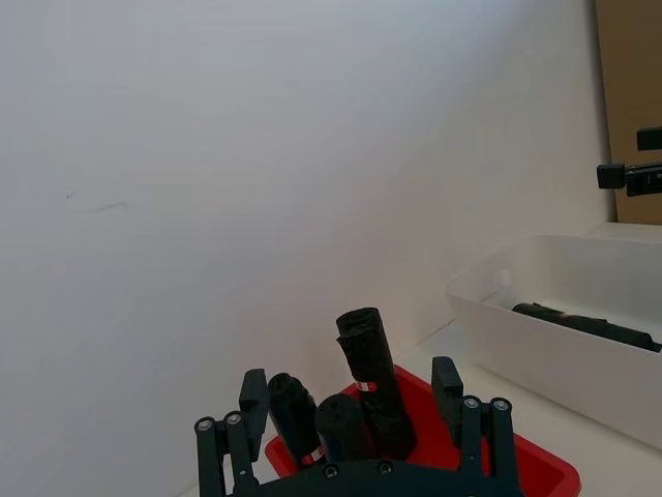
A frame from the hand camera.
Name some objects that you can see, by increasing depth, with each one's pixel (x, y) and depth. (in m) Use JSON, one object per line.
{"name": "black bag roll", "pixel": [342, 430], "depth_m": 0.279}
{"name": "red plastic bin", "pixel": [542, 473], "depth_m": 0.312}
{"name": "black bag roll", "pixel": [292, 408], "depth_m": 0.344}
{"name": "white plastic bin", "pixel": [617, 385], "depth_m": 0.359}
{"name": "black bag roll", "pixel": [362, 340], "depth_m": 0.410}
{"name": "brown cardboard sheet", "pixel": [629, 31], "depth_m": 0.695}

